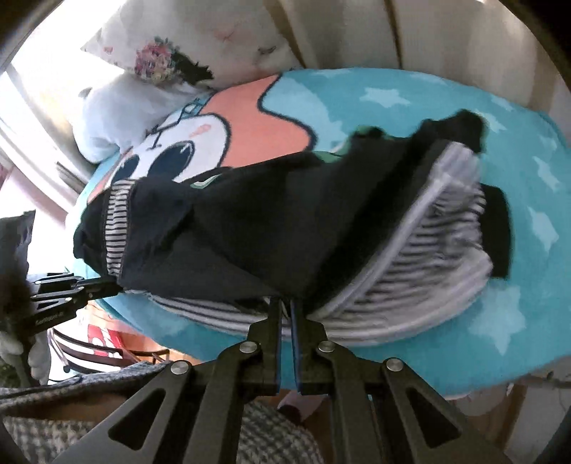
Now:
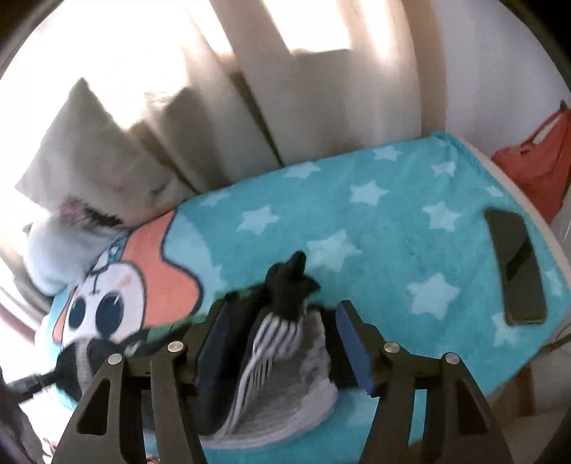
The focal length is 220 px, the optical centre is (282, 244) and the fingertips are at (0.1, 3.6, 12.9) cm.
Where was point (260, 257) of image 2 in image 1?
[390, 126]
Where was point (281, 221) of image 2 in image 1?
[412, 106]
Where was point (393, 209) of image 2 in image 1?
[511, 145]
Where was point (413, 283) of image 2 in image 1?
[531, 208]
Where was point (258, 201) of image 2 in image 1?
[385, 84]
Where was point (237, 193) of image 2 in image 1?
[358, 73]
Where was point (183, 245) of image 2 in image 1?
[291, 100]
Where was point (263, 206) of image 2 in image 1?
[390, 89]
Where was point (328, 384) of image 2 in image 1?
[484, 260]
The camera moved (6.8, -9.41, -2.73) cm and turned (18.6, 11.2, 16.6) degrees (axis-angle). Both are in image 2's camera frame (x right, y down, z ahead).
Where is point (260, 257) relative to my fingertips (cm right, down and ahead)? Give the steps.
In image 1: (390, 126)
Lens distortion: too large to triangulate
Estimated depth ≈ 26.3 cm
Right of the camera = (x − centre x) × depth ÷ focal length = (260 − 282) × 26.3 ÷ 220 = -2.6 cm
Down from the camera = (y − centre y) × depth ÷ focal length = (257 − 244) × 26.3 ÷ 220 = 1.6 cm
Offset = (right, down, depth) − fingertips = (-2.6, 1.6, 26.3) − (0.1, 3.6, 12.9) = (-2.7, -2.0, 13.4) cm
Between the fingers? no
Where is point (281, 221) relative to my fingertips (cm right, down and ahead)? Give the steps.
In image 1: (412, 106)
Lens distortion: too large to triangulate
Estimated depth ≈ 28.9 cm
Right of the camera = (x − centre x) × depth ÷ focal length = (281 − 282) × 28.9 ÷ 220 = -0.1 cm
Down from the camera = (y − centre y) × depth ÷ focal length = (221 − 244) × 28.9 ÷ 220 = -3.0 cm
Offset = (right, down, depth) − fingertips = (-0.1, -3.0, 28.9) − (0.1, 3.6, 12.9) = (-0.2, -6.6, 16.0) cm
Between the fingers? no
